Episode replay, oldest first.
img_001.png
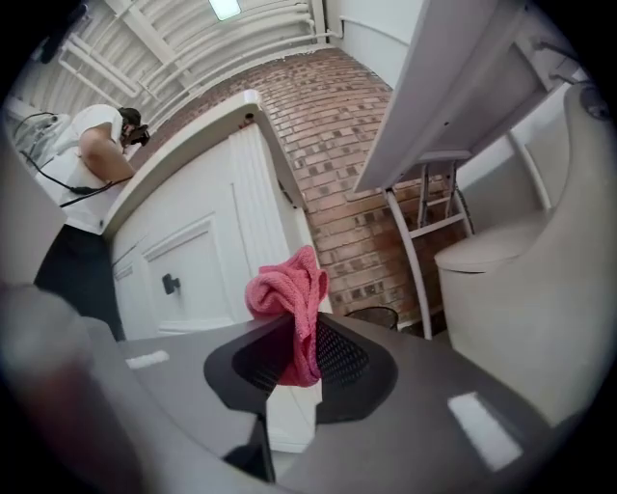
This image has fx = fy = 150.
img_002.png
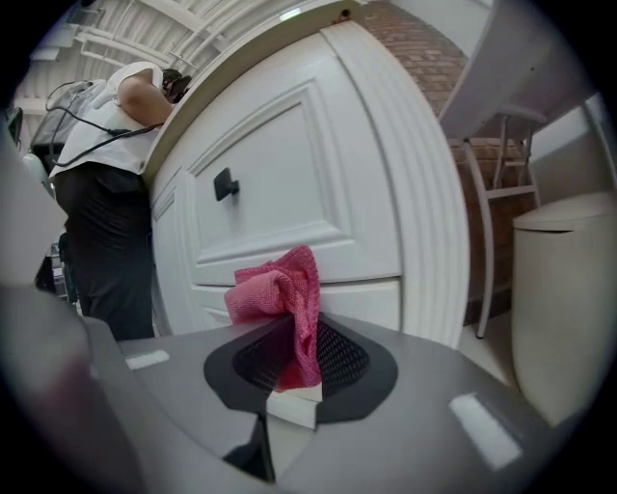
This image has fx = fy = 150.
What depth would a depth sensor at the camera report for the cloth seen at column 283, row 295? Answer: I'd say 9.9cm.
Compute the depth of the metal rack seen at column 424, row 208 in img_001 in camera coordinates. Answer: Its depth is about 46.0cm.
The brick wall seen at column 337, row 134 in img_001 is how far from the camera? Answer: 67.0cm from the camera.
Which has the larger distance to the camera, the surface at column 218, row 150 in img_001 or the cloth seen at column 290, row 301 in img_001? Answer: The farther one is the surface at column 218, row 150 in img_001.
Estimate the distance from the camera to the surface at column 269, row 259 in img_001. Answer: Its depth is about 15.9cm.
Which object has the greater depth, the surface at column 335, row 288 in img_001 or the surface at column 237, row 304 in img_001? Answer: I think the surface at column 335, row 288 in img_001.
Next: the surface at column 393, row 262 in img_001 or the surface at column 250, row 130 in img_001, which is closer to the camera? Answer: The closer one is the surface at column 250, row 130 in img_001.
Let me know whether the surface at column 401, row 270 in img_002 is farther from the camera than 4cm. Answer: Yes.
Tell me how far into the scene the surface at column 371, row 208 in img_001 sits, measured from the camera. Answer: That's 63.3cm.
